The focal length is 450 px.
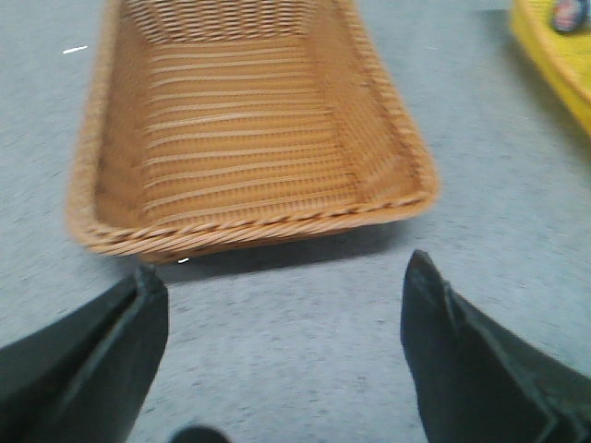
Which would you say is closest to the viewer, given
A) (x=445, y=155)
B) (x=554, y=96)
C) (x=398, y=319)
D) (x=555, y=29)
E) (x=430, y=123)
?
(x=398, y=319)

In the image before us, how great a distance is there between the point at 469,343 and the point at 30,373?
0.074 m

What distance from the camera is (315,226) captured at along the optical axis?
0.912ft

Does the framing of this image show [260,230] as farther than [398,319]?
No

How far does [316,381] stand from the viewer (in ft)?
0.924

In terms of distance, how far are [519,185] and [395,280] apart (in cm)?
16.2

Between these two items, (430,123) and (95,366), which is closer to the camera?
(95,366)

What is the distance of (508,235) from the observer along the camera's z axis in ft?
1.203

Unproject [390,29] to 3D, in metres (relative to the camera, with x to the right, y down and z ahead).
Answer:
(0.118, -0.216, 0.571)

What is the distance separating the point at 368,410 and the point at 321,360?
0.131 feet

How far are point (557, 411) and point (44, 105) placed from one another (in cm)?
47.8

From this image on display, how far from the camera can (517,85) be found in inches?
19.90

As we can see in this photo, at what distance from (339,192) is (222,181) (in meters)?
0.096

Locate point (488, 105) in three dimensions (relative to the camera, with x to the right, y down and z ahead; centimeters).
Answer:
(20.2, -10.0, 47.9)

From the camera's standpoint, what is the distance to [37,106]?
1.421 feet

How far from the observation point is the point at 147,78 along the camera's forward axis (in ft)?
1.474

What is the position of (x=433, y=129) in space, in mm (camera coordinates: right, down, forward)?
(135, -70, 447)

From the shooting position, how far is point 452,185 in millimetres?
400

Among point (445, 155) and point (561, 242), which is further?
point (445, 155)

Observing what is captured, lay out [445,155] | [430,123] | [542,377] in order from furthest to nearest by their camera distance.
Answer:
[430,123] → [445,155] → [542,377]

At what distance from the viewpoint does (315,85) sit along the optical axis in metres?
0.457

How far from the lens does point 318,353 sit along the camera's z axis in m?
0.294

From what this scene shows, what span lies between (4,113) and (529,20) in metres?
0.528
